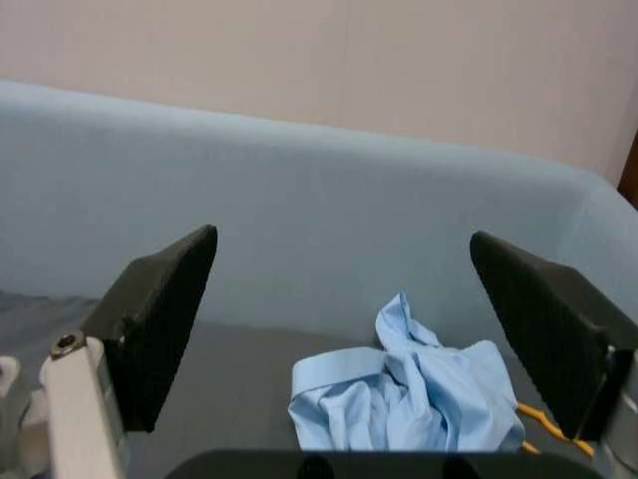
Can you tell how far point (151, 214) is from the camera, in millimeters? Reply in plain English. I'd estimate 780 mm.
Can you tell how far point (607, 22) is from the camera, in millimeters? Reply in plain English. I'd estimate 760 mm.
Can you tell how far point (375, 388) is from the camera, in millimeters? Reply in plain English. I'd estimate 588 mm.
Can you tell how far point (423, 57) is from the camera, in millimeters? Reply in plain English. I'd estimate 799 mm.
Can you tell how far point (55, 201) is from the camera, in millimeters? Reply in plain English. I'd estimate 777 mm.
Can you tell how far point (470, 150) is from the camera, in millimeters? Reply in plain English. I'd estimate 793 mm.
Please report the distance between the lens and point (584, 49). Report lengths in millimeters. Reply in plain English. Roughly 777 mm.
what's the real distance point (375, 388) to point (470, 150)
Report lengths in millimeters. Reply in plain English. Best guess: 500 mm.
